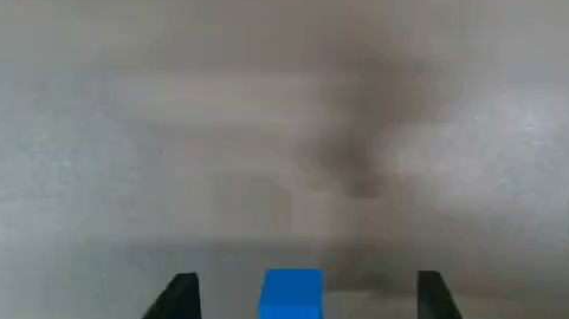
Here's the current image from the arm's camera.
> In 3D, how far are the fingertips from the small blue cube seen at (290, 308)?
2.5 centimeters
